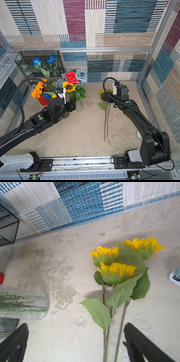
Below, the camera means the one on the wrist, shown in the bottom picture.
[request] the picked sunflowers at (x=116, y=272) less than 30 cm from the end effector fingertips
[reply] Yes
